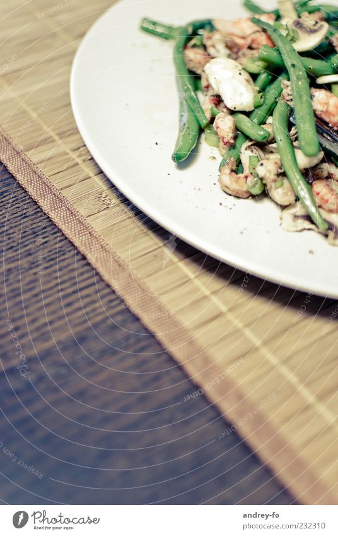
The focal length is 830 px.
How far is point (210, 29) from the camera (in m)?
0.563
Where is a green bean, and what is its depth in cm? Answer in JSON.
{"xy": [297, 90], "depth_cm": 48.6}
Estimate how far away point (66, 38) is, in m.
0.619
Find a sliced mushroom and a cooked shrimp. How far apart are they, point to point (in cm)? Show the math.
Sliced mushroom: at (309, 33), depth ≈ 51.4 cm
Cooked shrimp: at (244, 33), depth ≈ 53.9 cm
Offset in the image plane ≈ 3.8 cm
Depth offset = 53.9 - 51.4 = 2.5 cm
Straight-line distance = sqrt(offset in the image plane^2 + depth offset^2) = sqrt(3.8^2 + 2.5^2) = 4.5 cm
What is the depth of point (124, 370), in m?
0.440
